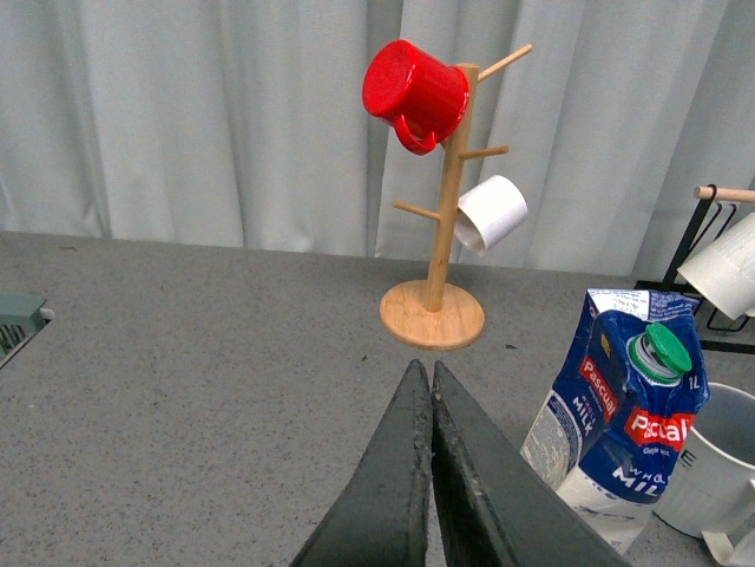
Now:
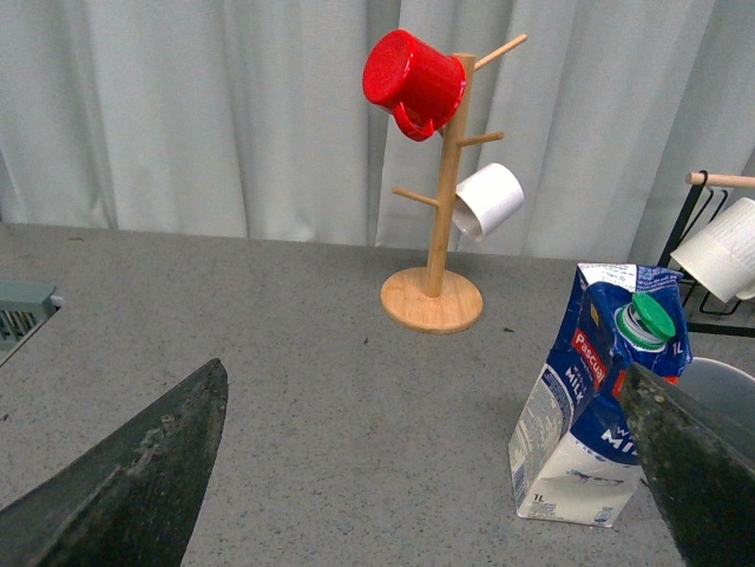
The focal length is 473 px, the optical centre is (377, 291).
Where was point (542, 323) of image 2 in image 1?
[545, 339]
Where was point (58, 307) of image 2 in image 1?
[48, 320]
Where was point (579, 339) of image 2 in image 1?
[588, 367]
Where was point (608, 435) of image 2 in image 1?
[619, 473]
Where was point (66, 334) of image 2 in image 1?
[55, 349]
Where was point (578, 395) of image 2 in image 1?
[587, 426]
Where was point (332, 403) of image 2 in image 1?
[328, 424]
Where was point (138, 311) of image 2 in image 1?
[130, 324]
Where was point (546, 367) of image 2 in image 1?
[552, 394]
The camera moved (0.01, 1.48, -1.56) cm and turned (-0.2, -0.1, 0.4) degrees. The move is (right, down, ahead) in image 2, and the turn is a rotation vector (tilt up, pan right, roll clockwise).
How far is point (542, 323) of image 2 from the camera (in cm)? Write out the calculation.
Match in image 1: (545, 339)
Lens distortion: small
Corrected for the turn = (545, 339) rotated by (0.2, 0.1, -0.4) degrees = (546, 336)
Shift in y = 336 - 323 = 13 px
Pixels from centre = 336 - 291 = 45 px
Depth = (focal length * move down - pixels from centre * move ahead) / shift = (473 * 1.48 - 45 * (-1.56)) / 13 = (700.04 - (-70.2)) / 13 = 770.24 / 13 = 59.2 cm
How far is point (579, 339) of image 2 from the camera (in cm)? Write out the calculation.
Match in image 1: (588, 367)
Lens distortion: small
Corrected for the turn = (588, 367) rotated by (0.2, 0.1, -0.4) degrees = (589, 364)
Shift in y = 364 - 339 = 25 px
Pixels from centre = 364 - 291 = 73 px
Depth = (focal length * move down - pixels from centre * move ahead) / shift = (473 * 1.48 - 73 * (-1.56)) / 25 = (700.04 - (-113.88)) / 25 = 813.92 / 25 = 32.6 cm
